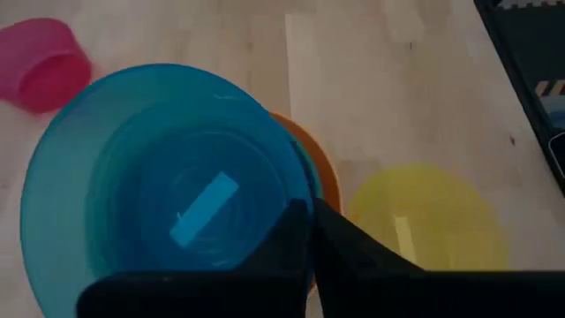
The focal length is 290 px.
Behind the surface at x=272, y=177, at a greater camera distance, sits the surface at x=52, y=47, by 240 millimetres.
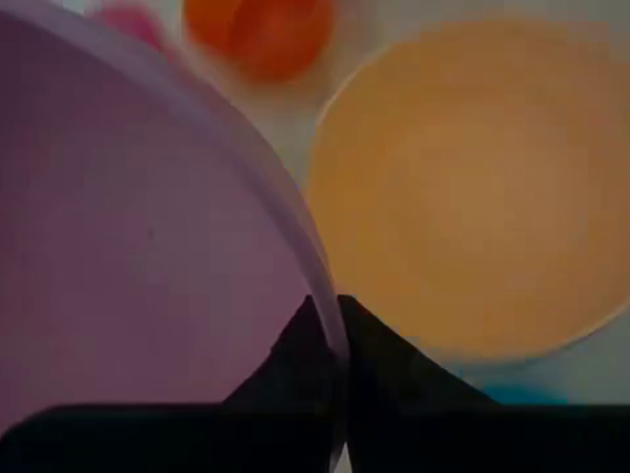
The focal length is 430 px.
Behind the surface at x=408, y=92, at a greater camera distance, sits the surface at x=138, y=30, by 147 millimetres.
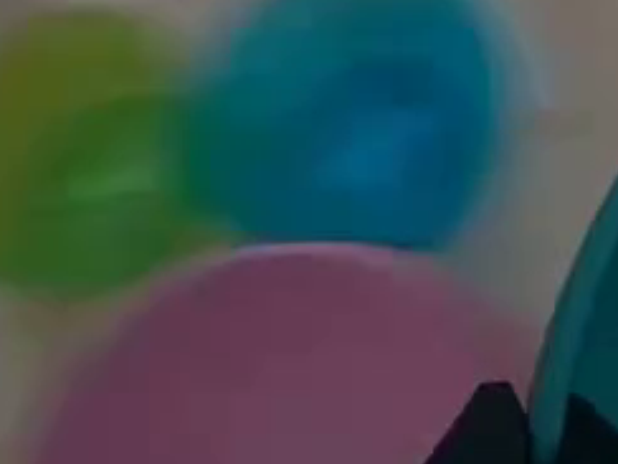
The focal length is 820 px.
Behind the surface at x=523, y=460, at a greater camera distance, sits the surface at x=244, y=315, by 166 millimetres.
